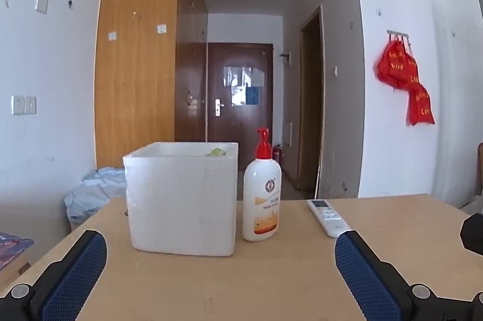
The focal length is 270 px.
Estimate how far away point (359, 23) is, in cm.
158.0
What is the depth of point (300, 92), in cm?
318.1
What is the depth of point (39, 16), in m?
1.027
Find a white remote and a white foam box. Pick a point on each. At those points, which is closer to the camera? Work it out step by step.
White remote: at (330, 219), depth ≈ 51.8 cm
White foam box: at (179, 189), depth ≈ 40.0 cm
Depths: 40.0 < 51.8
Closer: white foam box
